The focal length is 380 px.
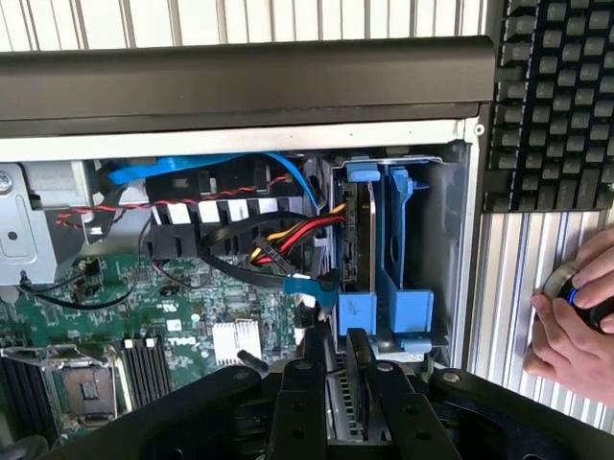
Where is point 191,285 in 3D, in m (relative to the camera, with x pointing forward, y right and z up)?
(0.361, -0.110, -0.049)

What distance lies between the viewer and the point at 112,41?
12.62 inches

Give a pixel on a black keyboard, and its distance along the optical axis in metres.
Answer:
(557,96), 0.311 metres

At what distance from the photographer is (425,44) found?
0.173m

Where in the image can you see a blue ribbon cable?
(175, 165)

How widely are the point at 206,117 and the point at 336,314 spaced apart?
13.1 centimetres

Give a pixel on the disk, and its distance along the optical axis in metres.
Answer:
(365, 240), 0.212 metres

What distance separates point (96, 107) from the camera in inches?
6.73

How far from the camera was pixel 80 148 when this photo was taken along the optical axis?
0.581 feet

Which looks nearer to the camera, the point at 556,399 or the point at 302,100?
the point at 302,100

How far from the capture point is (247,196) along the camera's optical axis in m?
0.255

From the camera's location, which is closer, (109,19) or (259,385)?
(259,385)

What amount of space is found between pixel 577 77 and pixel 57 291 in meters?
0.499

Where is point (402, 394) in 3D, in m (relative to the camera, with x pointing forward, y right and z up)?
(0.089, 0.023, -0.038)

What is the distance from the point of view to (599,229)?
1.261 feet

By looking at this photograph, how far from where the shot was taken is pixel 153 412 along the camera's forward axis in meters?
0.082

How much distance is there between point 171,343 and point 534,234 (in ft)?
1.267

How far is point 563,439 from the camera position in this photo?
73mm

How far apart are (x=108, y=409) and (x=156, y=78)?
367 millimetres

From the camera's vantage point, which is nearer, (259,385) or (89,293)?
(259,385)
